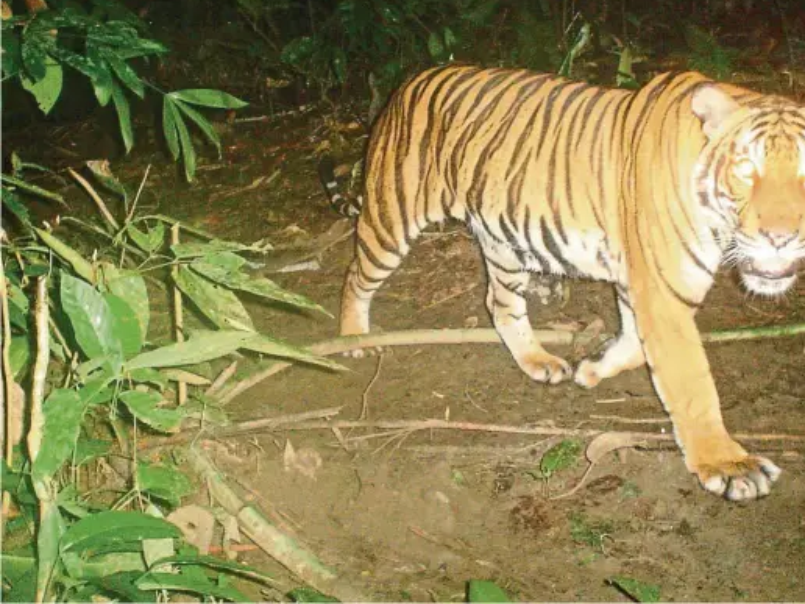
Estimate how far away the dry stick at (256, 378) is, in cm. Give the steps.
Endpoints: (215, 401), (283, 361)
Physical span ≈ 30.0 cm
Apparent span = √((283 − 215)² + (401 − 361)²) = 79 px
Focal length ≈ 980 px
Depth = focal length × physical span / apparent span = 980 × 30.0 / 79 = 372.2 cm
